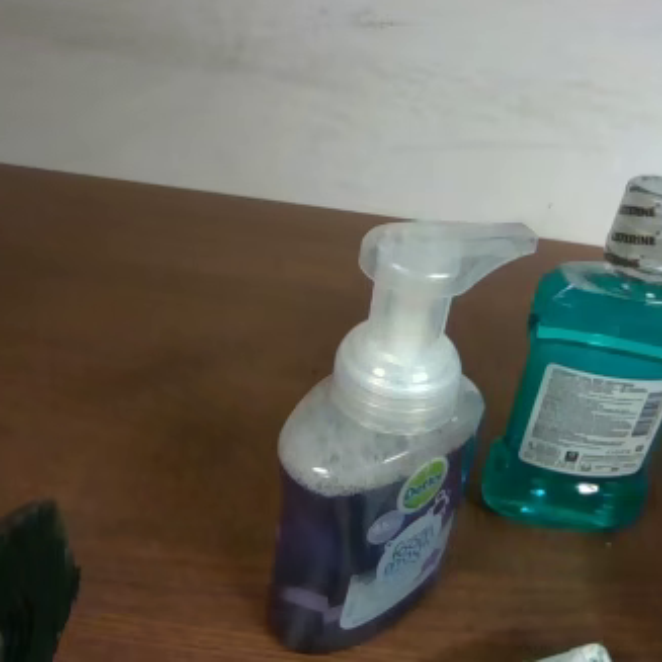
If I drag the soap bottle at (381, 428) straight toward the teal mouthwash bottle at (624, 324), which way does it move in the image, right or left?
right
Which of the soap bottle at (381, 428) or the teal mouthwash bottle at (624, 324) would a right-to-left scan of the image pass over first?
the teal mouthwash bottle
